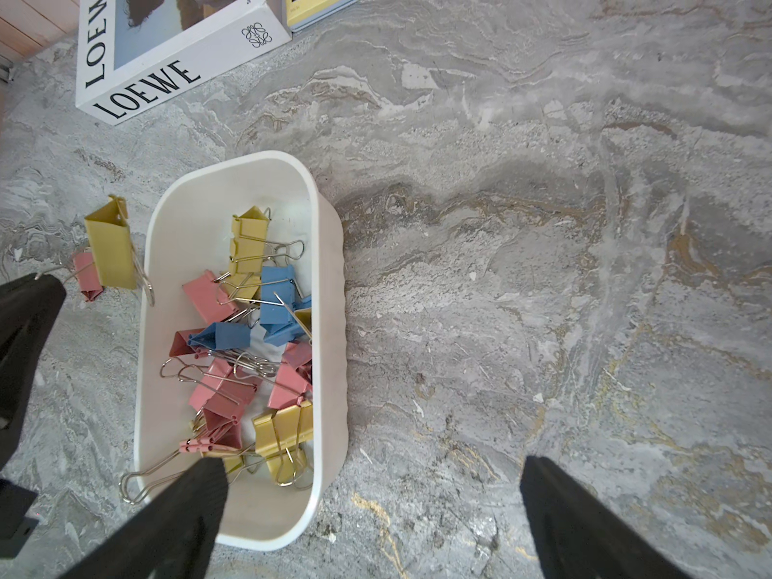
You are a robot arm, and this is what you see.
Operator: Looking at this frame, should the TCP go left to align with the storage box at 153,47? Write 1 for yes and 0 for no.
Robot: 1
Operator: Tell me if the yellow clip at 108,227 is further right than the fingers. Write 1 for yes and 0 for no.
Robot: 0
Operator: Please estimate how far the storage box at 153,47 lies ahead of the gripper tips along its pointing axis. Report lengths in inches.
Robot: 13.7 in
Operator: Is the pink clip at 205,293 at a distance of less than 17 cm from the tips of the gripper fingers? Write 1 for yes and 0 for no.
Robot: 0
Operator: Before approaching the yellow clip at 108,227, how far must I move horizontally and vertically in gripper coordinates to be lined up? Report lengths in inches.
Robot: left 6.0 in; up 1.3 in
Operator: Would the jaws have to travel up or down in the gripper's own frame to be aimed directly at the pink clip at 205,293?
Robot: down
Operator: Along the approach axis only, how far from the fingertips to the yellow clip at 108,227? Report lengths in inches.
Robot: 4.5 in
